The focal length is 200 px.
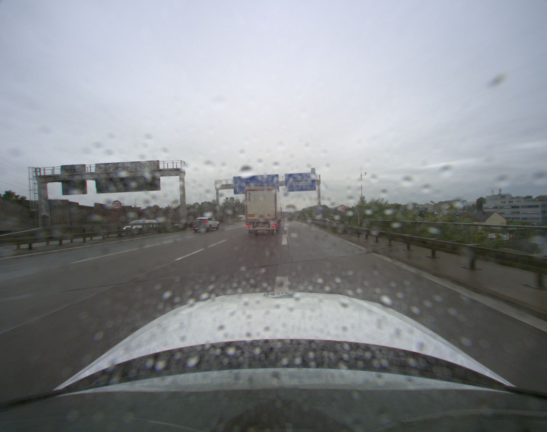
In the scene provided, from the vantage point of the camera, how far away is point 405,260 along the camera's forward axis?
6505 mm

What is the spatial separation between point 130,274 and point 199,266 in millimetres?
1715

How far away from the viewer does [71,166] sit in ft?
89.6

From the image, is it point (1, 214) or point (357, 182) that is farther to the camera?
point (1, 214)

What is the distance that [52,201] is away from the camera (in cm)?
2972

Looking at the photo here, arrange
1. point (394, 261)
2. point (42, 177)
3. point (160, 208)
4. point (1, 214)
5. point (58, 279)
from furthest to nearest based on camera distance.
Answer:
point (160, 208)
point (42, 177)
point (1, 214)
point (394, 261)
point (58, 279)

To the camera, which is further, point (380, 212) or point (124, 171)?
point (124, 171)

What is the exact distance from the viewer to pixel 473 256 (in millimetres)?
4647

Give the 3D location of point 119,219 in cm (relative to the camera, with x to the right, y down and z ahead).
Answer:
(-3168, 99, 4112)

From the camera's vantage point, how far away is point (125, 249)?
10.1 metres

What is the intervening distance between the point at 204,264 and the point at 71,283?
10.1ft

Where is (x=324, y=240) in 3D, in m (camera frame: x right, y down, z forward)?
(2.87, 1.53, 12.35)

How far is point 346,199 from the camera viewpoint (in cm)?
1967

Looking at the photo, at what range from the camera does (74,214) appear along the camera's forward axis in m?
32.9

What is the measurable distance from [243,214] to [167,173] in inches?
674

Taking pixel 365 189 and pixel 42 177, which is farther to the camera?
pixel 42 177

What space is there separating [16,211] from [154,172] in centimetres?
1746

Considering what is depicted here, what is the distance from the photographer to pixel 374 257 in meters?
7.10

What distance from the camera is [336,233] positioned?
1601cm

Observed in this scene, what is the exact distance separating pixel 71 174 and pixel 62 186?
120 inches

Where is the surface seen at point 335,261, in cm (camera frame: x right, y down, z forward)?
(187, 149, 655)

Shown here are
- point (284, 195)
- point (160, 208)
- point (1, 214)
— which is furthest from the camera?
point (160, 208)

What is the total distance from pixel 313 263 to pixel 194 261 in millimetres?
4031
